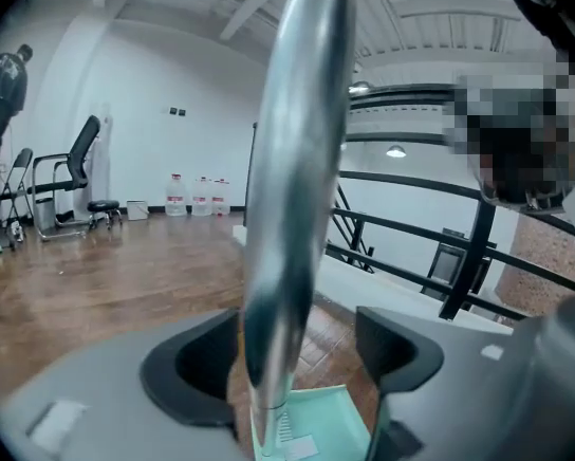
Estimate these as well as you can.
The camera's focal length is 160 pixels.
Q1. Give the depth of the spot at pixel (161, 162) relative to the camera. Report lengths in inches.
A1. about 60.9 inches

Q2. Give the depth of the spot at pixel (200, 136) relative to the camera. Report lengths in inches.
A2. about 69.3 inches

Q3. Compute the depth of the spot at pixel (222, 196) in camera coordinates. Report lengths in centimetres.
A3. about 204.2 centimetres

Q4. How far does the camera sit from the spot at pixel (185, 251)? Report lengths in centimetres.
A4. about 87.6 centimetres

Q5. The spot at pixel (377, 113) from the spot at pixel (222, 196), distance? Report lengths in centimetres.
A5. about 390.0 centimetres

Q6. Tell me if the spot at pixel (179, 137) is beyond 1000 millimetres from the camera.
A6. yes

